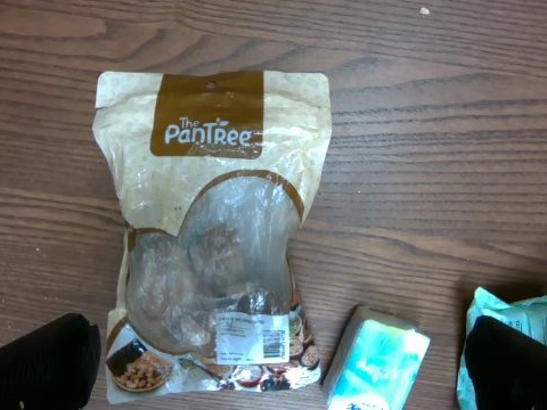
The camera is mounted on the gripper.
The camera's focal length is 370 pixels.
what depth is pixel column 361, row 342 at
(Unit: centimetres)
25.2 centimetres

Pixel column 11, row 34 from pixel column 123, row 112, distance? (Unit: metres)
0.105 metres

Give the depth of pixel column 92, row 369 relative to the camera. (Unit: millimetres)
94 millimetres

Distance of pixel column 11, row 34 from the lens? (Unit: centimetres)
24.9 centimetres

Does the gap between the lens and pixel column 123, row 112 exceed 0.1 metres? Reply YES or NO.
YES

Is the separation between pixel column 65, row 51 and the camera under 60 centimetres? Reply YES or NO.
YES

